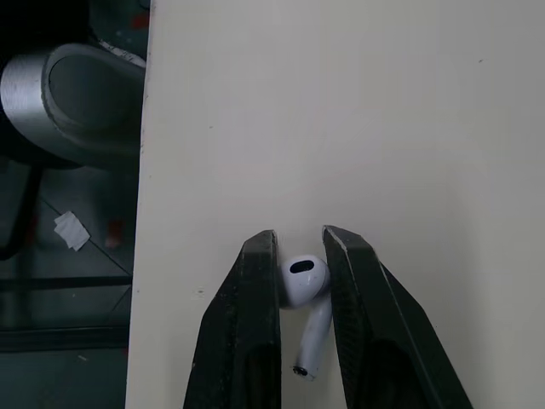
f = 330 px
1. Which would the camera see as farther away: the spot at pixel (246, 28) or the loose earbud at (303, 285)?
spot at pixel (246, 28)
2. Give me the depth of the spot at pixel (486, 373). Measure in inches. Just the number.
4.1
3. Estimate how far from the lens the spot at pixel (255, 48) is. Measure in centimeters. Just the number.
12.2
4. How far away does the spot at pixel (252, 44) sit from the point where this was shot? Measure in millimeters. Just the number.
122
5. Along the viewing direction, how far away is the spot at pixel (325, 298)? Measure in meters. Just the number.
0.088
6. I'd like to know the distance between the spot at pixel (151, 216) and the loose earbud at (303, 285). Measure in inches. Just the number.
2.4
